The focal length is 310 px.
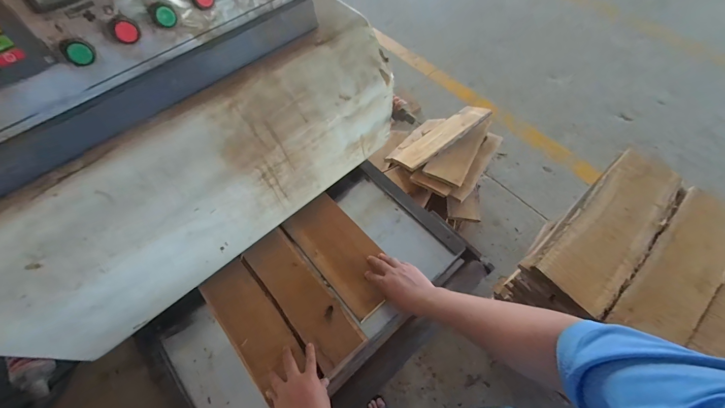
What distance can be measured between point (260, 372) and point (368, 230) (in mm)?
376

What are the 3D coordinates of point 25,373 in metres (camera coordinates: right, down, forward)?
(-0.504, 0.254, 0.468)

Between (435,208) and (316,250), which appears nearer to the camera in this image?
(316,250)

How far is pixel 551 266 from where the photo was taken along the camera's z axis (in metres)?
0.75

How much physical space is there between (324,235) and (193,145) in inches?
14.24

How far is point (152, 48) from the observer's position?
43.2 centimetres

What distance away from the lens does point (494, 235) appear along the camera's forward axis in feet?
5.35

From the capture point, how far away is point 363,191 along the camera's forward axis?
33.32 inches

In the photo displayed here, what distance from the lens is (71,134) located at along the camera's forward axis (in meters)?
0.42

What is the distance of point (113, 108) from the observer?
0.44 m

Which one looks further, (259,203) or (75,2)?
(259,203)

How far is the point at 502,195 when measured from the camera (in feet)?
5.71

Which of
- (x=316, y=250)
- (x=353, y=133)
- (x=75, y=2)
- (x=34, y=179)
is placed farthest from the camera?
(x=316, y=250)

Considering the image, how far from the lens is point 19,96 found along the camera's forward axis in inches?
14.64

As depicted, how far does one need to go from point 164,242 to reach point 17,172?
192 millimetres

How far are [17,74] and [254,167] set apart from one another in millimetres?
284

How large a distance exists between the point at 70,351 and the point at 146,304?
11.1 centimetres

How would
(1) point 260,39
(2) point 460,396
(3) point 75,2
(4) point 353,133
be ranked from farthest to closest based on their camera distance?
(2) point 460,396 > (4) point 353,133 > (1) point 260,39 > (3) point 75,2

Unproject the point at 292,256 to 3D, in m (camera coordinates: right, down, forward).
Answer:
(-0.163, 0.122, 0.730)

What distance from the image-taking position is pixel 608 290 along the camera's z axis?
2.391 feet

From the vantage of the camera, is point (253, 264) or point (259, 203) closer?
point (259, 203)

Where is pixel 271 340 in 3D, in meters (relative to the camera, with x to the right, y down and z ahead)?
(-0.185, 0.276, 0.633)

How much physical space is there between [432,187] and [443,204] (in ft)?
0.33
